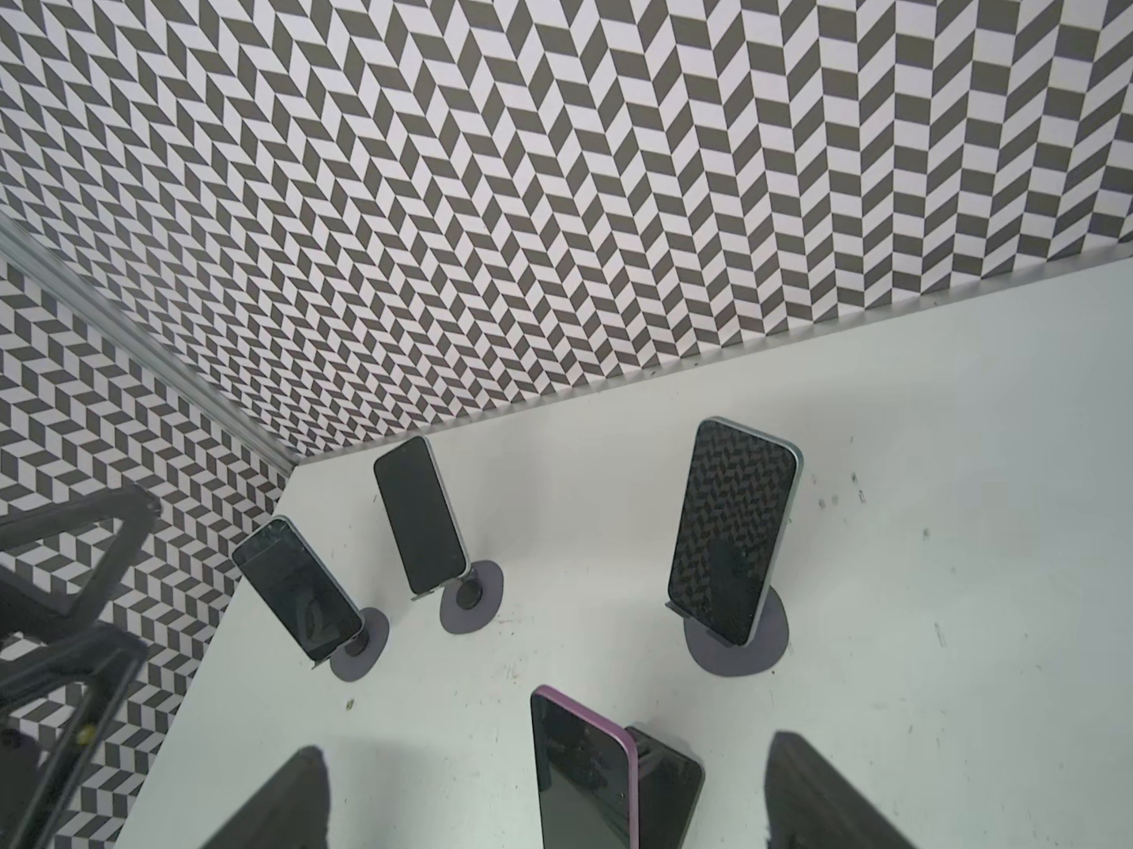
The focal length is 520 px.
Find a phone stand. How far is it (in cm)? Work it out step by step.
Location: (473, 596)
Opposite edges: (442, 624), (503, 574)
Size in pixels = sqrt((503 - 442)^2 + (624 - 574)^2) = 79 px
True size ≈ 8.7 cm
Depth = focal length * true size / size in pixels = 520 * 8.7 / 79 = 57.3 cm
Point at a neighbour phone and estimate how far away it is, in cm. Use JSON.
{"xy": [742, 477], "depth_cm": 33.8}
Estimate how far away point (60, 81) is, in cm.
50.7
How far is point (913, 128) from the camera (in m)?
0.436
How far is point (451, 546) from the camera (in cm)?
52.5
